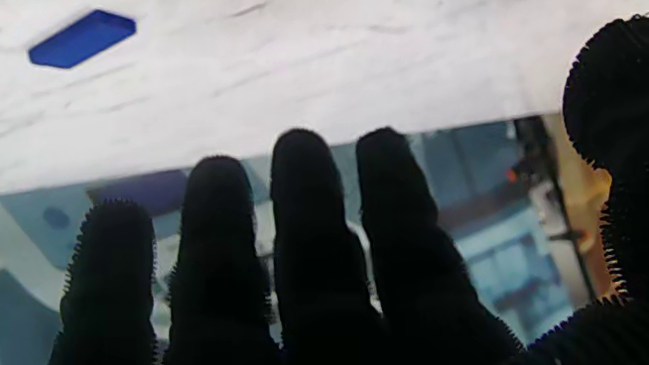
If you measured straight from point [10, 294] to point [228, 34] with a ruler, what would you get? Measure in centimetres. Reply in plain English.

It's about 47.7 centimetres.

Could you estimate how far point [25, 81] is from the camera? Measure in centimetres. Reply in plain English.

24.3 centimetres from the camera.

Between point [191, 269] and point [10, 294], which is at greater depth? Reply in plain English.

Probably point [10, 294].

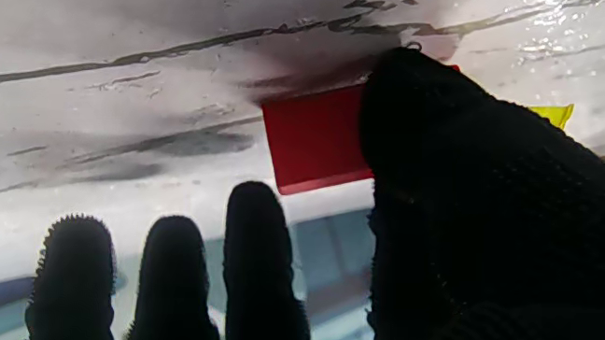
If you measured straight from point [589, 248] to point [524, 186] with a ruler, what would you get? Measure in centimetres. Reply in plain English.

It's about 1.1 centimetres.

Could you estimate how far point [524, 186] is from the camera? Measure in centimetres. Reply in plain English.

6.4 centimetres from the camera.

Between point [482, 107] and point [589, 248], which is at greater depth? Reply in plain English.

Probably point [482, 107].

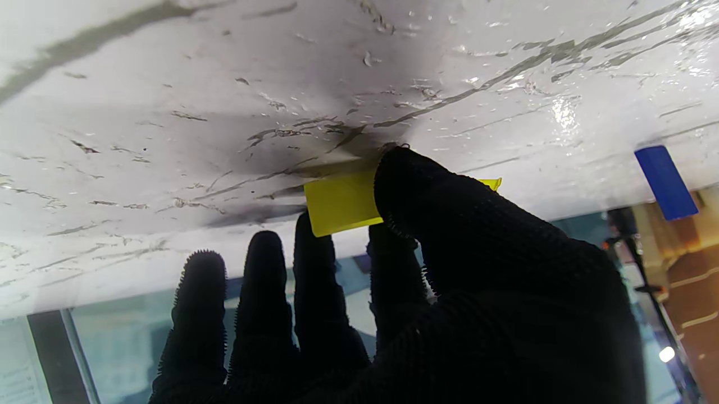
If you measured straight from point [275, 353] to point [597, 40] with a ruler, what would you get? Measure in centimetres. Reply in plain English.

It's about 12.2 centimetres.

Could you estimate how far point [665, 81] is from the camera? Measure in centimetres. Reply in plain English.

9.2 centimetres from the camera.

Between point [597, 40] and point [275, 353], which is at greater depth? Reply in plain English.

Probably point [275, 353].

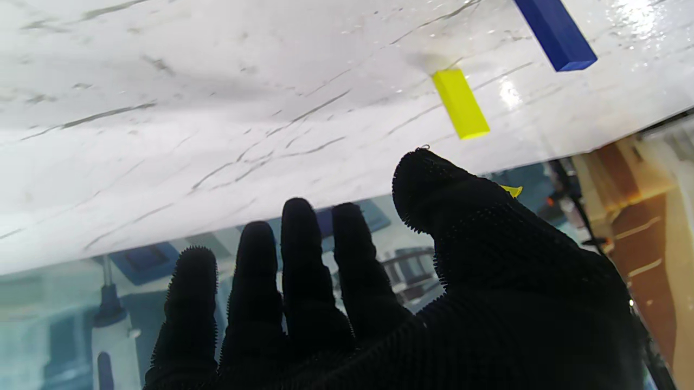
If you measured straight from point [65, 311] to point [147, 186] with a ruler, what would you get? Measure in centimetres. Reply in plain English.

It's about 35.5 centimetres.

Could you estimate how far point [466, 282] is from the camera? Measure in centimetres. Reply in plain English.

6.0 centimetres from the camera.

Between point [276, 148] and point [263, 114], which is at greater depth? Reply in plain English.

Probably point [276, 148].

